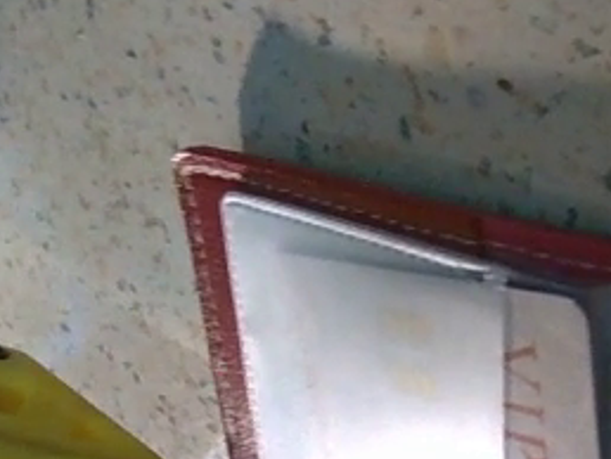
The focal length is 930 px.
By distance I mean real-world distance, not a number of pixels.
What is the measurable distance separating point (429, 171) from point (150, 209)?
7.1 centimetres

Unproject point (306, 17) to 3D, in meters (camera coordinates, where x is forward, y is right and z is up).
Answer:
(0.124, 0.001, 0.027)

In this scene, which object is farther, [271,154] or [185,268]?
[185,268]

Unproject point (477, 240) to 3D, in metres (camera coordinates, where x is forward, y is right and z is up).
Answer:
(0.106, 0.020, -0.001)

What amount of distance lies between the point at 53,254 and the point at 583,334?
5.66 inches

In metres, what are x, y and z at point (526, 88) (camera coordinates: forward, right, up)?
(0.100, 0.024, 0.015)

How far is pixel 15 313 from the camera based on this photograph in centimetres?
24.0

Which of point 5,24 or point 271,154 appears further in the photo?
point 5,24

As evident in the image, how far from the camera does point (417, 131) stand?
11.4 centimetres

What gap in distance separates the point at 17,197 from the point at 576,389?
15.3 centimetres

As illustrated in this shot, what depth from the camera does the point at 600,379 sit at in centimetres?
9.3

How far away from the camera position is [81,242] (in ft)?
0.650

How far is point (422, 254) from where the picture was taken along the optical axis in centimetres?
10.8

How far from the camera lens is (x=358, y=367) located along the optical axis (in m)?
0.123

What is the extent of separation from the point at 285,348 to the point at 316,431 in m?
0.013

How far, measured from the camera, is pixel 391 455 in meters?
0.122

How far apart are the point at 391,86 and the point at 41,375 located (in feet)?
0.207

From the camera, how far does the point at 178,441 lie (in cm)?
19.3

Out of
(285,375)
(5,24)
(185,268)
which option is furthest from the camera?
(5,24)

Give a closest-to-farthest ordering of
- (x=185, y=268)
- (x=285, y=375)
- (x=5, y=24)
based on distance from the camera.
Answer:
1. (x=285, y=375)
2. (x=185, y=268)
3. (x=5, y=24)

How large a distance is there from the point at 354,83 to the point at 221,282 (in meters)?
0.045

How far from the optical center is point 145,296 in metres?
0.184
